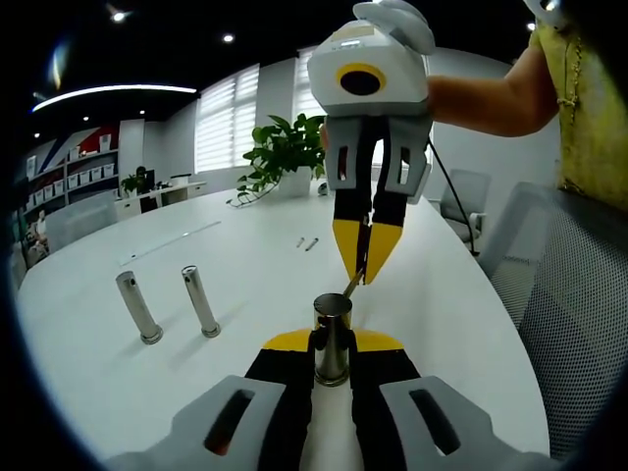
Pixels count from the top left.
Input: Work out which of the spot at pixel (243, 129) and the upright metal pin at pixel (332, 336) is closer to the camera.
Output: The upright metal pin at pixel (332, 336)
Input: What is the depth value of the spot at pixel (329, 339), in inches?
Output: Approx. 4.0 in
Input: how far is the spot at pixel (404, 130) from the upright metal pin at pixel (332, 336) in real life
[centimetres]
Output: Approx. 13.9 cm
